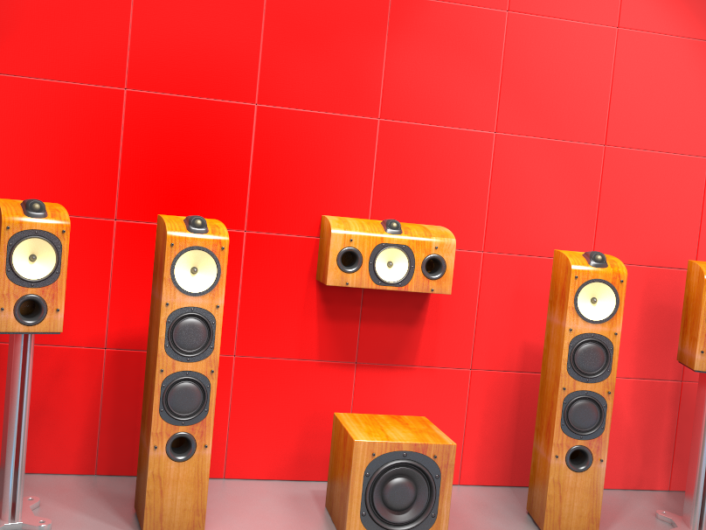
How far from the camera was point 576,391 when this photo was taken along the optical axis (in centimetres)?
284

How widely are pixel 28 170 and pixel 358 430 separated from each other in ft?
5.09

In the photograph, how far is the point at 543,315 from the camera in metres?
3.36

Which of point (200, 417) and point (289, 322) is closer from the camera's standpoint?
point (200, 417)

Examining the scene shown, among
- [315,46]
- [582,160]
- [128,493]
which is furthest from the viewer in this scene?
[582,160]

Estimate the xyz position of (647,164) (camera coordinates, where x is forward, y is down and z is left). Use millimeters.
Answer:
(3408, -434, -1274)

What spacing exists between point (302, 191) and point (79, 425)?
1262mm

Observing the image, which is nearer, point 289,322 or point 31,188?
point 31,188

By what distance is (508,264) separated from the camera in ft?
10.8

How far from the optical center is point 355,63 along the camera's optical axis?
310cm

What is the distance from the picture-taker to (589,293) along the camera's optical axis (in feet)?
9.30

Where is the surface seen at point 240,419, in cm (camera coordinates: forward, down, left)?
(310, 62, 45)

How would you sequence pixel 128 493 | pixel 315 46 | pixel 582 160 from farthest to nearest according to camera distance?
pixel 582 160, pixel 315 46, pixel 128 493

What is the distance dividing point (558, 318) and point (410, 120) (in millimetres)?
984

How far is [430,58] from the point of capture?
3160 millimetres

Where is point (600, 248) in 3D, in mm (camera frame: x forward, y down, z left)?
(3392, -70, -1069)

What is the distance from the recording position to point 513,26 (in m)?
3.23

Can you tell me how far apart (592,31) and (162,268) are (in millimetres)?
2082

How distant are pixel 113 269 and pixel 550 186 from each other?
1.83 meters

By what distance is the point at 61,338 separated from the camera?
9.61 ft

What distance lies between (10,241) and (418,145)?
5.32ft

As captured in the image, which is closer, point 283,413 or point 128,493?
point 128,493

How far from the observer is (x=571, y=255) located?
114 inches
